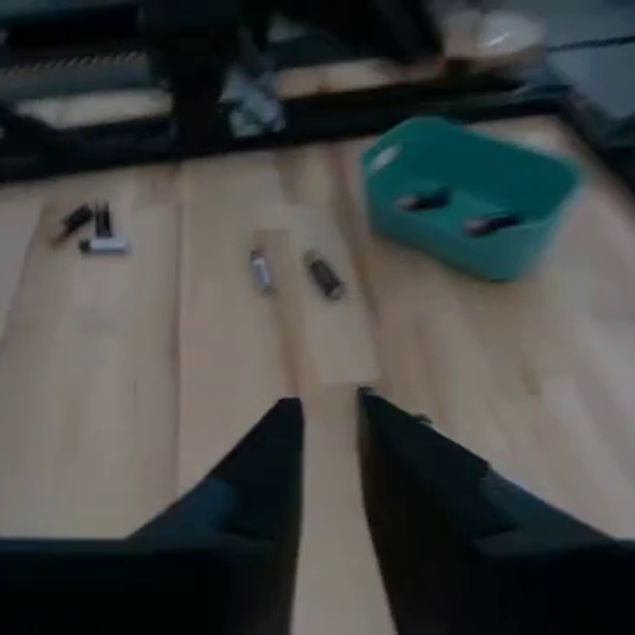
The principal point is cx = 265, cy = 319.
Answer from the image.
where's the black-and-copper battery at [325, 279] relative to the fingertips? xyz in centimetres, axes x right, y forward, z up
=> (3.2, 32.7, 5.0)
